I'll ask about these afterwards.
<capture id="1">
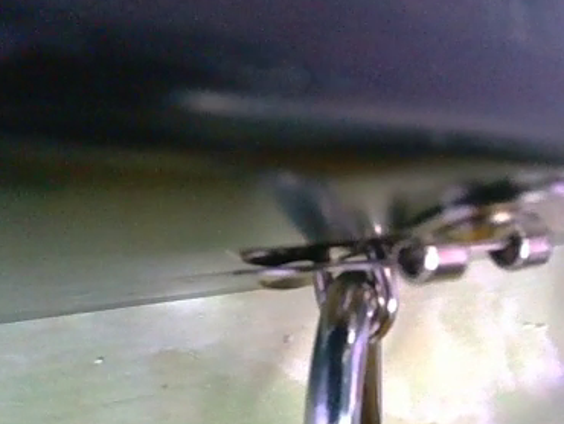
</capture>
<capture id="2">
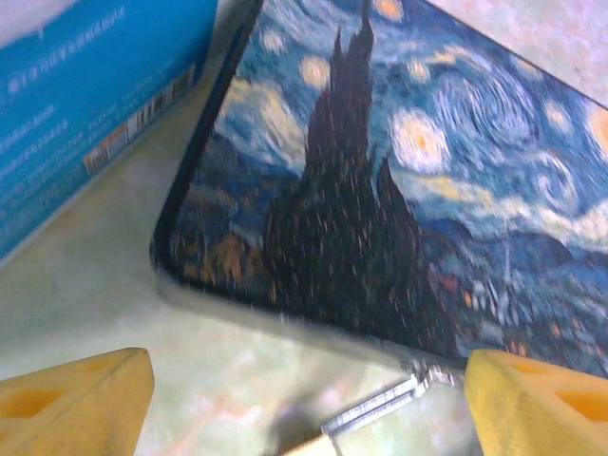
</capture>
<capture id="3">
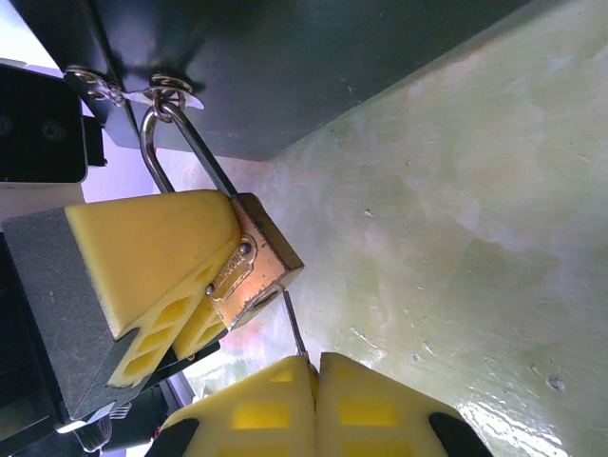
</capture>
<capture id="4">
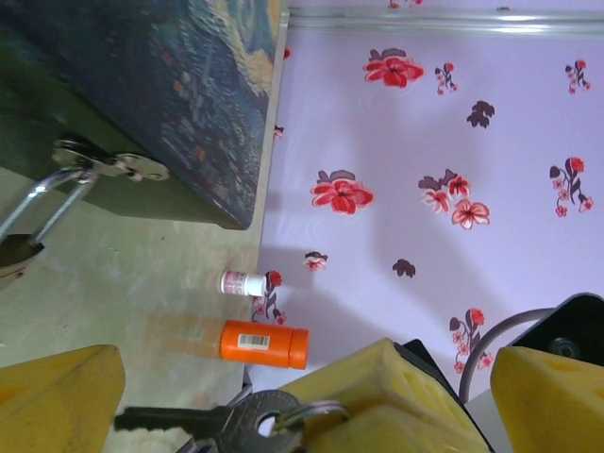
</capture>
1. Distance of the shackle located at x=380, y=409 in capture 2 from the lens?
21.2 cm
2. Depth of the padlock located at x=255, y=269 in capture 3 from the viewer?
9.4 cm
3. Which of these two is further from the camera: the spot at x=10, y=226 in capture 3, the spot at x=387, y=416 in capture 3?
the spot at x=10, y=226 in capture 3
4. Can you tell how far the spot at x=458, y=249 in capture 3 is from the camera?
11.0 cm
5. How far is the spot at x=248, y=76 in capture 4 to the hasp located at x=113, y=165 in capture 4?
10.9 cm
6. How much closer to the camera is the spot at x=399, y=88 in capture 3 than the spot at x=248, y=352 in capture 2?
5.9 cm
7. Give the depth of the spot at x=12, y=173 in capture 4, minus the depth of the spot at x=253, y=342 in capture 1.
4.9 cm
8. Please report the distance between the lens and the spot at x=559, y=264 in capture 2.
17.2 cm
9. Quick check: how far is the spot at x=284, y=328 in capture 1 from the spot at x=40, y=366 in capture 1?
4.4 cm
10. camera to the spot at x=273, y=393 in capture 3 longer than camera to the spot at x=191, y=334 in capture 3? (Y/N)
N
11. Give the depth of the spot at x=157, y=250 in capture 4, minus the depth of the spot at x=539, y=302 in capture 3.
20.3 cm
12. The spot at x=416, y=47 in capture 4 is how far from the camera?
74.9 cm
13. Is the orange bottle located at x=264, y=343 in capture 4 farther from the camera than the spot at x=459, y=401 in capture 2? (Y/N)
Y
